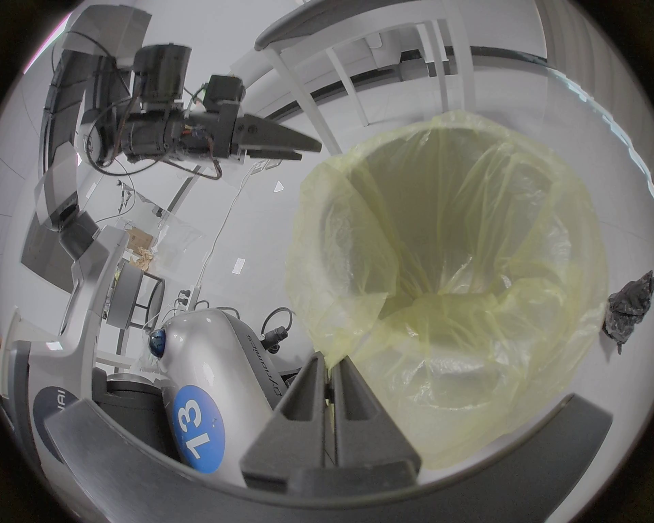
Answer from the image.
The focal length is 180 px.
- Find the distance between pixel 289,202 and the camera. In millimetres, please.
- about 630 mm
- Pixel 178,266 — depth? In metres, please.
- about 1.049 m
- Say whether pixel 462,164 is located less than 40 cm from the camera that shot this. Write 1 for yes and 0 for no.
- 1
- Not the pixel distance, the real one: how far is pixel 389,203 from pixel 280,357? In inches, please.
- about 15.5 in
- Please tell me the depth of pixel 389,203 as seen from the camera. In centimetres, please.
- about 19.8 cm
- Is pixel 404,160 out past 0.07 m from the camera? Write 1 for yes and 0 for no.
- 1
